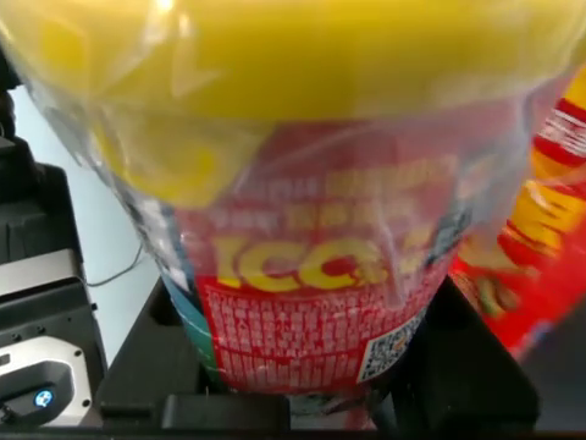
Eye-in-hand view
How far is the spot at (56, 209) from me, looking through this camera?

Approx. 567 millimeters.

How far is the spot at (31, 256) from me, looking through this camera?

Approx. 508 millimeters.

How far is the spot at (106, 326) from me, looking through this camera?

Approx. 1053 millimeters.

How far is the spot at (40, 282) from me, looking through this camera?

Approx. 484 millimeters.

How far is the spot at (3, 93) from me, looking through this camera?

Approx. 475 millimeters.

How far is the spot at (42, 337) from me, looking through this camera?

Approx. 449 millimeters.

